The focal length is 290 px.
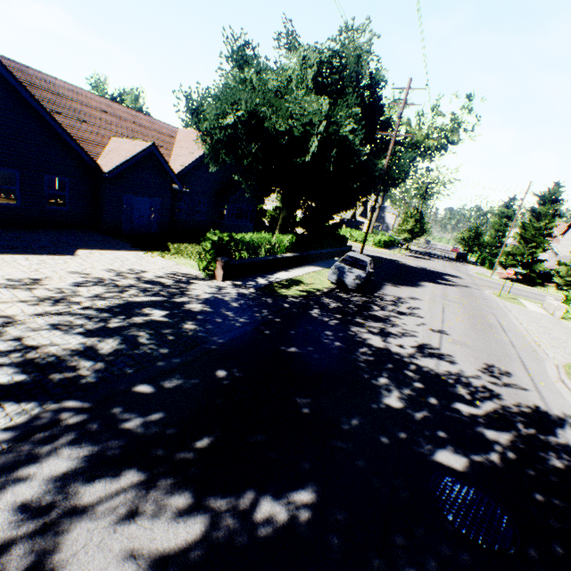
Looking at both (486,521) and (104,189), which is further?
(104,189)

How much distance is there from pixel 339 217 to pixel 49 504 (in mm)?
54151

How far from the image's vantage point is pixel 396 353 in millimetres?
8758

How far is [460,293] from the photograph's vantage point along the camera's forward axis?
21.2m

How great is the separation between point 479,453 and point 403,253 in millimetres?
40710

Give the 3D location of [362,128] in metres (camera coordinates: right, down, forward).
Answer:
(5.29, -10.80, 19.58)

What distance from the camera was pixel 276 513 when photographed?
3.55m

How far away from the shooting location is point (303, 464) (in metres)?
4.31

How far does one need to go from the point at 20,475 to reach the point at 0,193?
25.3 meters

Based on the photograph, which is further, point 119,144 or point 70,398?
point 119,144

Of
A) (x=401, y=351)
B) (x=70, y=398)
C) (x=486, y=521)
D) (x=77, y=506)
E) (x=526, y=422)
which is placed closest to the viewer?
(x=77, y=506)

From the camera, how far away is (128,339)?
21.0 ft

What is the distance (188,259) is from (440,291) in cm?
1698

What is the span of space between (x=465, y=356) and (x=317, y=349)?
18.3ft

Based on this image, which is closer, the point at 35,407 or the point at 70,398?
the point at 35,407

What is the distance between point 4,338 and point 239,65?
59.0ft

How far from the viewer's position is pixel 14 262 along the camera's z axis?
30.8ft

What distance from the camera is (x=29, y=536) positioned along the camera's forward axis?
9.34 feet

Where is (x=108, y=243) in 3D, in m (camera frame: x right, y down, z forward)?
(-8.77, -2.10, 14.14)

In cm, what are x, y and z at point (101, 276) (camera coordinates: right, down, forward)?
(-634, -32, 983)

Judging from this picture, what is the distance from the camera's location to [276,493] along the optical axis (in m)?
3.79

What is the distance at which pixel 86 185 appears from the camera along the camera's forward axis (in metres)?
15.6

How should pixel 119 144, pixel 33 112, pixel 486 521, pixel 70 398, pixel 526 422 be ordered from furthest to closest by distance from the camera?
pixel 119 144 → pixel 33 112 → pixel 526 422 → pixel 70 398 → pixel 486 521
